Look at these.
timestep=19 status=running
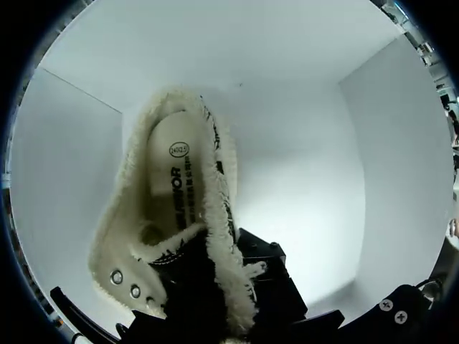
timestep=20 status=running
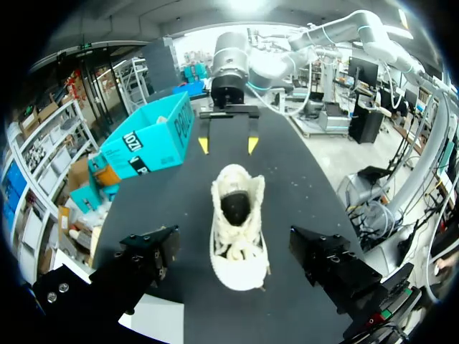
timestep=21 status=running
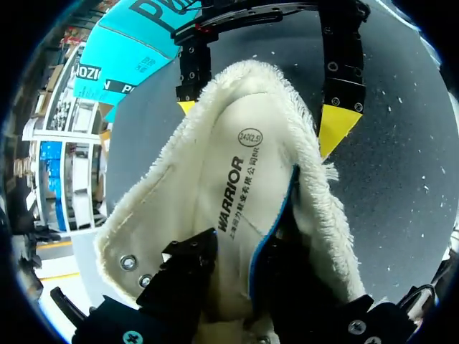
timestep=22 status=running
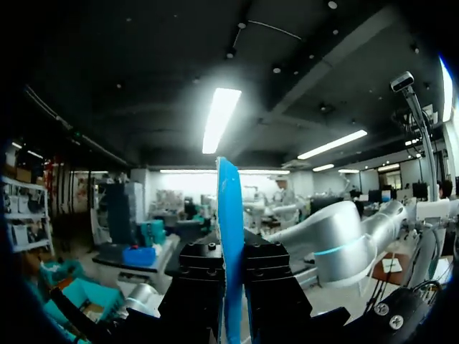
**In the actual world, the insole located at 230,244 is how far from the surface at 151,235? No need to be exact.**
Best guess: 83 inches.

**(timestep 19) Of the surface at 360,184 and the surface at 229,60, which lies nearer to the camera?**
The surface at 229,60 is closer to the camera.

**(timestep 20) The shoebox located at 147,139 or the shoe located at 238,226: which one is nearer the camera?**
The shoe is nearer.

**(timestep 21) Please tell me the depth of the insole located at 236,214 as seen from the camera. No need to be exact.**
3 inches from the camera.

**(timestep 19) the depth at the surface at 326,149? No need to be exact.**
The surface at 326,149 sits about 6 inches away.

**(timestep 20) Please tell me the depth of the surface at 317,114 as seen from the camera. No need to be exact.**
The depth is 78 inches.

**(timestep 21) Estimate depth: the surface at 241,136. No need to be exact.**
Roughly 4 inches from the viewpoint.

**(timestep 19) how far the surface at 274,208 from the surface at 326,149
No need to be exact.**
It's about 4 inches.

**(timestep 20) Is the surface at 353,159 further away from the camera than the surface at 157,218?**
Yes.

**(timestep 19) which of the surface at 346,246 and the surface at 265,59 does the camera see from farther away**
I'd go with the surface at 346,246.

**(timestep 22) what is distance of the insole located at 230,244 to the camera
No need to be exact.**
Roughly 3 inches.

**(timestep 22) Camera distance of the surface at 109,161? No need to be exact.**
The surface at 109,161 sits about 167 inches away.

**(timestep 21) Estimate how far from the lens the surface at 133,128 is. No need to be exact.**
I'd estimate 9 inches.

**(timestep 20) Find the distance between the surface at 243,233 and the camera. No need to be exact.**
Looks like 8 inches.

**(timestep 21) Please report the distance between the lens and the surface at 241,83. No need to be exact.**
I'd say 3 inches.

